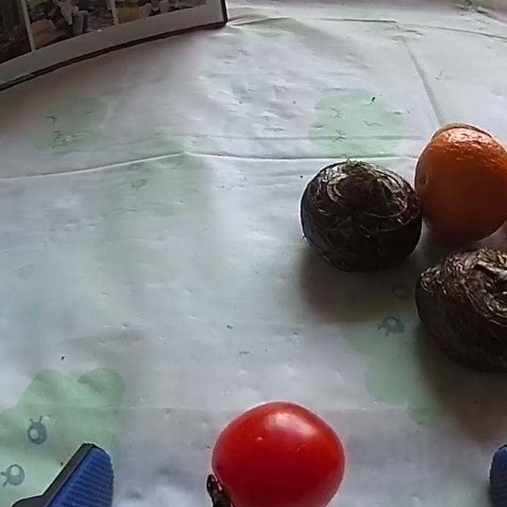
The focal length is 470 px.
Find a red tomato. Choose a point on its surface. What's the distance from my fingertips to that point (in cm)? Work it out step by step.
Where the fingertips would meet: at (298, 442), depth ≈ 13.1 cm
Red tomato: at (278, 464), depth ≈ 9.1 cm
Forward = object depth − fingertip depth = 9.1 − 13.1 = -4.0 cm
Right of the fingertips ≈ -0.4 cm
Down from the fingertips ≈ -0.6 cm
Straight-line distance = √(forward² + right² + down²) = √((-4.0)² + (-0.4)² + (-0.6)²) = 4.1 cm
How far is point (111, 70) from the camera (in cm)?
26.1
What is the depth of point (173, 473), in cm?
11.3
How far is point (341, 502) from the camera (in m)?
0.110
